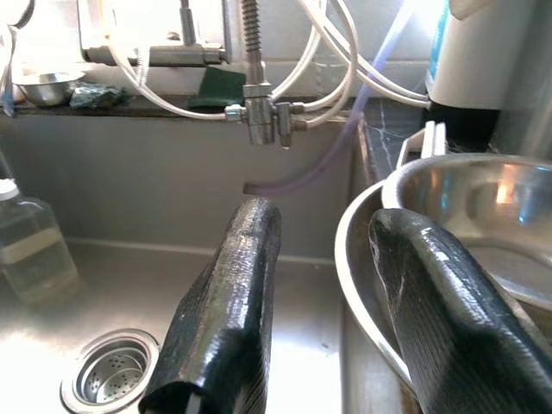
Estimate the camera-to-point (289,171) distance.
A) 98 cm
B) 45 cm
B

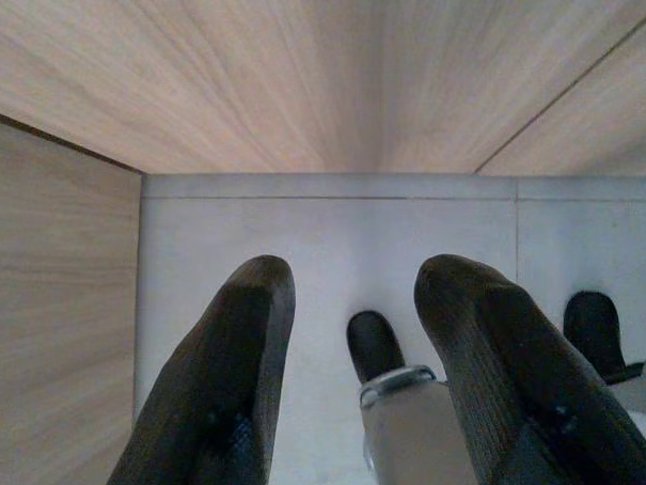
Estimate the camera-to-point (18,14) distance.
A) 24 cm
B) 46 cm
A

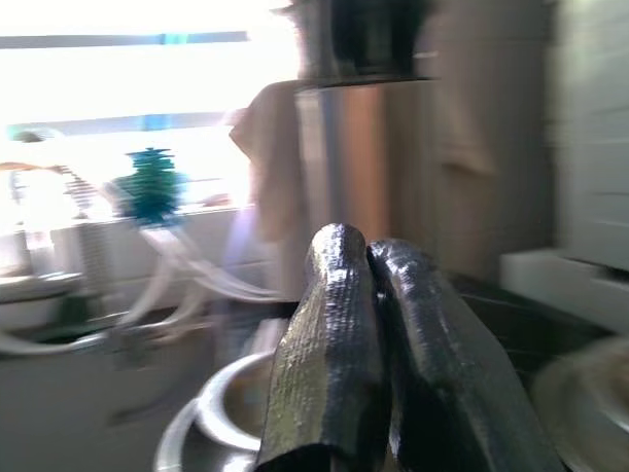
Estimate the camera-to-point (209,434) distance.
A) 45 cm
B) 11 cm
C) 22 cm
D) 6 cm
C

